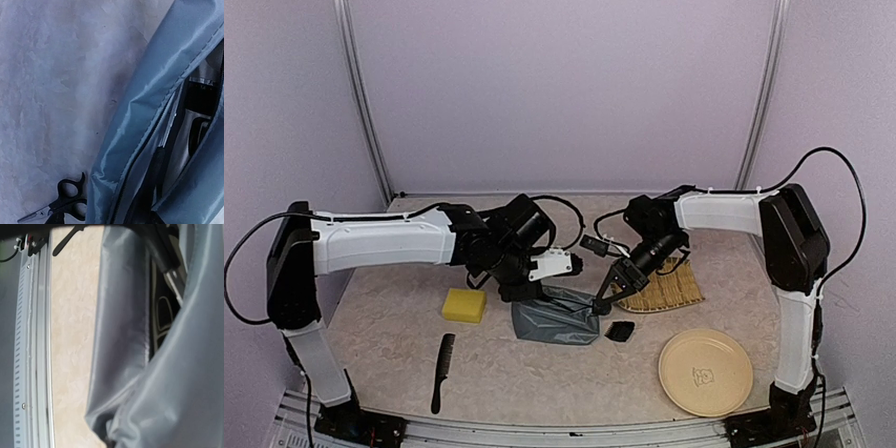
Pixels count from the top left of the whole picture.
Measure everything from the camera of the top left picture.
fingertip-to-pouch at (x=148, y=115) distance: 5.7 cm
